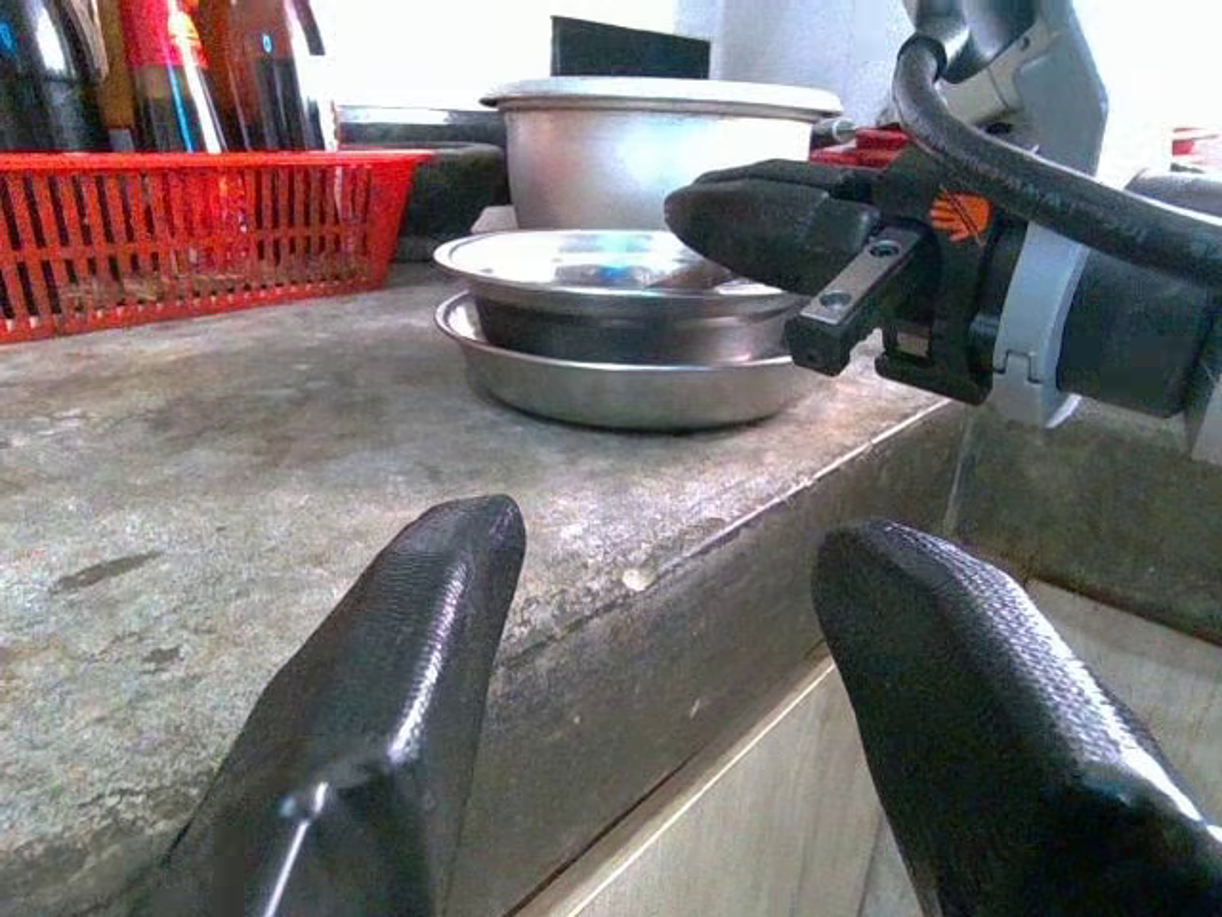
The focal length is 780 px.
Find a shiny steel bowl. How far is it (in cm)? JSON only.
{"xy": [621, 396], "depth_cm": 26.2}
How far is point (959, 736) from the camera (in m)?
0.07
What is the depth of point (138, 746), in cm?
13.5
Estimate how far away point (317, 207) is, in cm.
46.3
